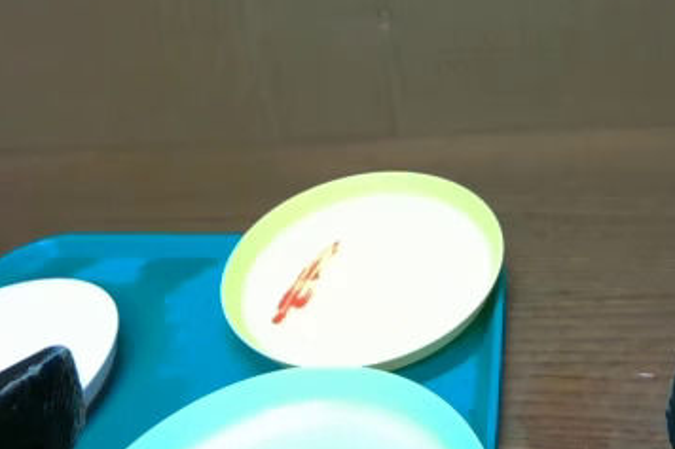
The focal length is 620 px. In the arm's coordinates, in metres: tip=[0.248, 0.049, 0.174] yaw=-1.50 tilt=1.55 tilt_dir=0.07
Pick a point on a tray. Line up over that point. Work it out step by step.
Tray: at (181, 355)
Spot straight below the gripper: below the image
Error right in the image ≈ -0.152 m
Error up in the image ≈ 0.224 m
Image right, in the arm's axes = (cos(yaw), sin(yaw)) = (cos(-1.50), sin(-1.50)) = (0.071, -0.997)
Image up, in the arm's axes = (-sin(yaw), cos(yaw)) = (0.997, 0.071)
Move = error right · image right + error up · image up = -0.152 · (0.071, -0.997) + 0.224 · (0.997, 0.071) = (0.213, 0.167) m
New position = tip + move = (0.248, 0.049) + (0.213, 0.167) = (0.461, 0.216) m
Length of the move = √(0.213² + 0.167²) = 0.271 m
Lined up to begin with (within 0.02 m)? 0.271 ≥ 0.02, so no
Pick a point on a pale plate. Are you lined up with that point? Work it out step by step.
Pale plate: at (29, 317)
Spot straight below the gripper: below the image
Error right in the image ≈ -0.275 m
Error up in the image ≈ 0.271 m
Image right, in the arm's axes = (cos(yaw), sin(yaw)) = (cos(-1.50), sin(-1.50)) = (0.071, -0.997)
Image up, in the arm's axes = (-sin(yaw), cos(yaw)) = (0.997, 0.071)
Move = error right · image right + error up · image up = -0.275 · (0.071, -0.997) + 0.271 · (0.997, 0.071) = (0.251, 0.293) m
New position = tip + move = (0.248, 0.049) + (0.251, 0.293) = (0.499, 0.342) m
Length of the move = √(0.251² + 0.293²) = 0.386 m
Lined up (within 0.02 m)? 0.386 ≥ 0.02, so no
